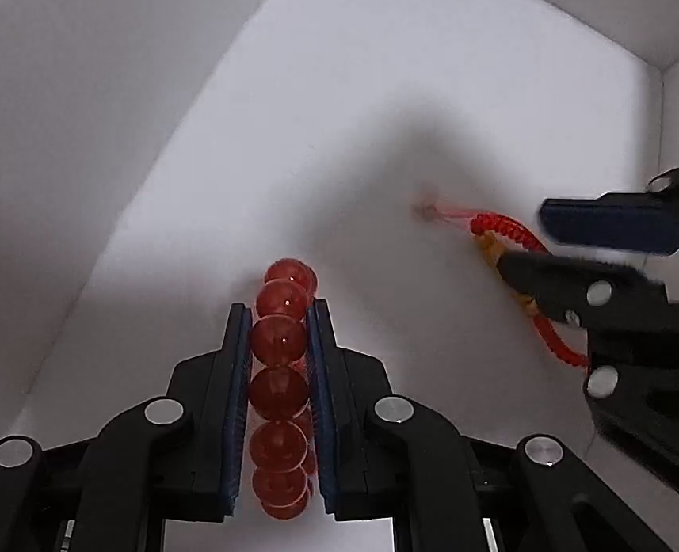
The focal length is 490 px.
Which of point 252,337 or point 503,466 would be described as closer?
point 503,466

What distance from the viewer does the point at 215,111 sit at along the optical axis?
7.34 inches

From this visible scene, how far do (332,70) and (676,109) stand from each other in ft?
0.641

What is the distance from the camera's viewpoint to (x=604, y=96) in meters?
0.220

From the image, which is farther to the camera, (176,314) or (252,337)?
(176,314)

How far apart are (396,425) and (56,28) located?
11.0 centimetres

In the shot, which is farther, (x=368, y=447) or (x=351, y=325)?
(x=351, y=325)

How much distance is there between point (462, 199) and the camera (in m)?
0.196

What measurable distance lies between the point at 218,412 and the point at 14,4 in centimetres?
9.0

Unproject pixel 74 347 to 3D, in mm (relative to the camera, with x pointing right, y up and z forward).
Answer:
(-99, -30, 164)

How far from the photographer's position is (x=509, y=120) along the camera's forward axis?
8.13 inches

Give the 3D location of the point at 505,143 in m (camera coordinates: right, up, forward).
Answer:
(0.076, 0.057, 0.204)

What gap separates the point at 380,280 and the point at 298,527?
10.0cm

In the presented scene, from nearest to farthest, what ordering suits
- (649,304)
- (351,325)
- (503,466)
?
(503,466), (649,304), (351,325)

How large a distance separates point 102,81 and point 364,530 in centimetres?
17.9

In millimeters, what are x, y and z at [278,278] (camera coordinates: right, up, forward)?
(-17, -1, 133)

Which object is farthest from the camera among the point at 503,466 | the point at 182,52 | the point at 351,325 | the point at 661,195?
the point at 351,325

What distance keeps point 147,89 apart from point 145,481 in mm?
128

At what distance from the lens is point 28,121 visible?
95mm

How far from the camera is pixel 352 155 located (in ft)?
0.631

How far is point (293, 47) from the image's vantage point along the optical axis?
19.6cm

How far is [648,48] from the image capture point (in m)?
0.221

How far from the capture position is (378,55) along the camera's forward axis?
0.202m
